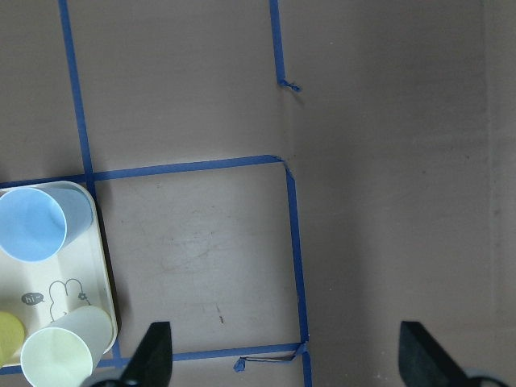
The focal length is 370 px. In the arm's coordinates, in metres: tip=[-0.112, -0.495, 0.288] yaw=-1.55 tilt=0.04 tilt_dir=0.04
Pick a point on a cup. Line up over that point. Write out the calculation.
Cup: at (42, 219)
Where the gripper would land: (272, 225)
Offset right in the image ~ -0.270 m
Offset up in the image ~ 0.016 m
Image right, in the arm's axes = (cos(yaw), sin(yaw)) = (cos(-1.55), sin(-1.55)) = (0.021, -1.000)
Image up, in the arm's axes = (-sin(yaw), cos(yaw)) = (1.000, 0.021)
Move = offset right * image right + offset up * image up = -0.270 * (0.021, -1.000) + 0.016 * (1.000, 0.021) = (0.010, 0.270) m
New position = tip + move = (-0.112, -0.495) + (0.010, 0.270) = (-0.102, -0.225) m
Length of the move = sqrt(0.010**2 + 0.270**2) = 0.270 m
Lined up before the move (within 0.02 m)? 0.270 >= 0.02, so no
